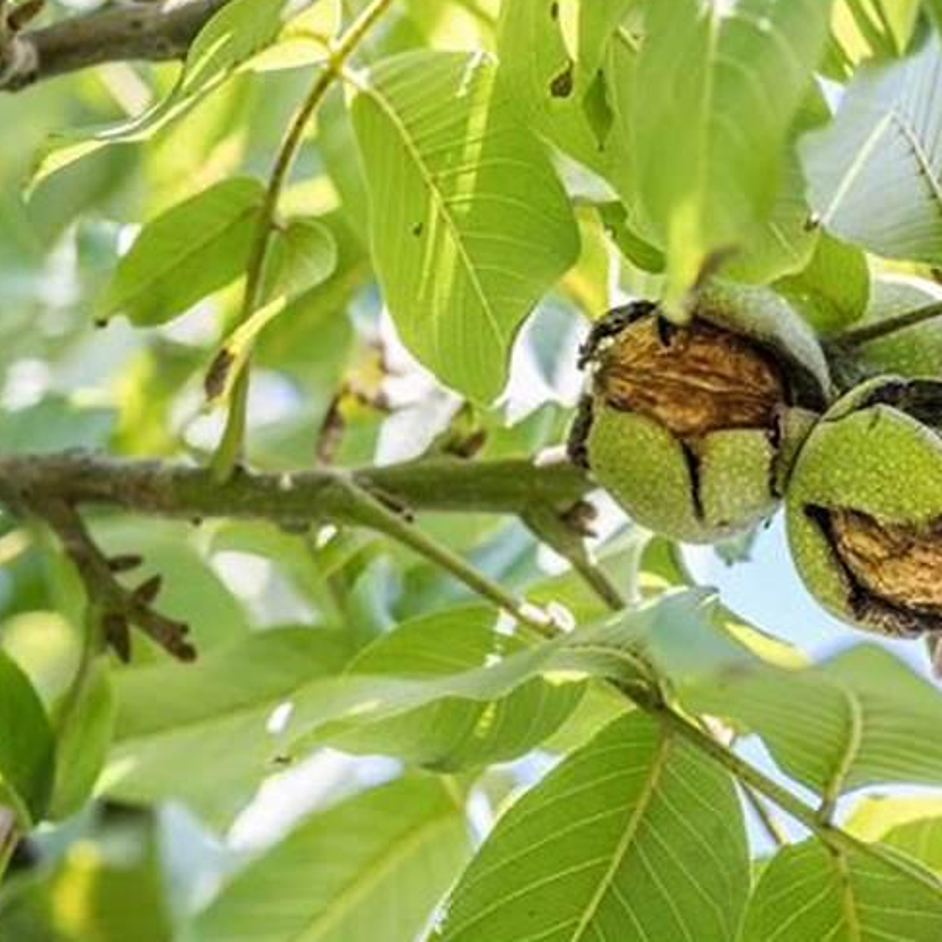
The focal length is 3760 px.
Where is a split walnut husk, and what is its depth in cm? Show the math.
Location: (906, 513)
Opposite edges: (879, 382), (941, 668)
Apparent span = sqrt((941 - 879)^2 + (668 - 382)^2) = 293 px
True span: about 5.4 cm
Distance from the camera = focal length * true span / apparent span = 3760 * 5.4 / 293 = 69.3 cm
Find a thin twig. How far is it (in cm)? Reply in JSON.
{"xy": [654, 701], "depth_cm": 68.4}
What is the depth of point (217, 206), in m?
0.803
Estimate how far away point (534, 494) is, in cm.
77.6
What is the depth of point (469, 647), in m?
0.724
